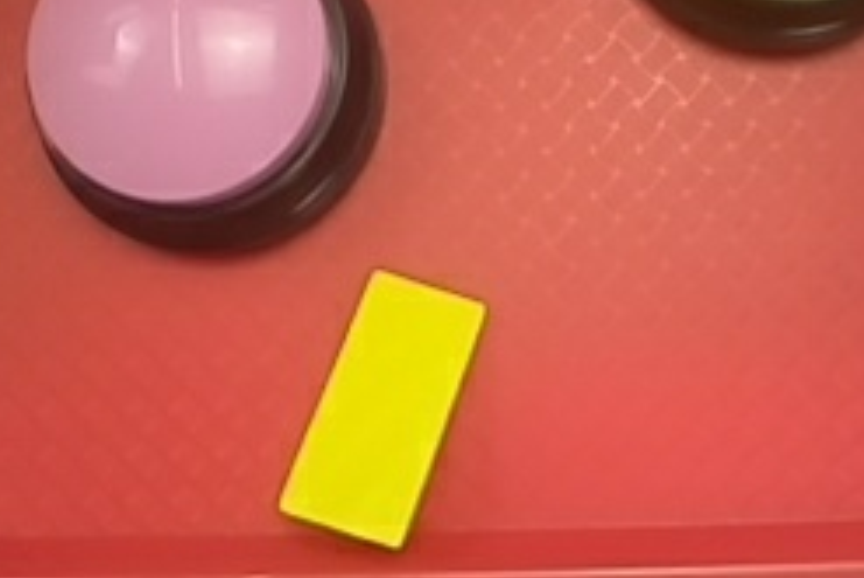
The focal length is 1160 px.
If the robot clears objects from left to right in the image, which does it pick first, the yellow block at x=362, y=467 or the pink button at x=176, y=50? the pink button
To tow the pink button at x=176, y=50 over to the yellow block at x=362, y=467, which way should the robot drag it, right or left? right
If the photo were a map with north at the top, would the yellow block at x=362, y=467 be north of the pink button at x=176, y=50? no
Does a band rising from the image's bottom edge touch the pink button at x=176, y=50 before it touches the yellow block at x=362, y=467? no
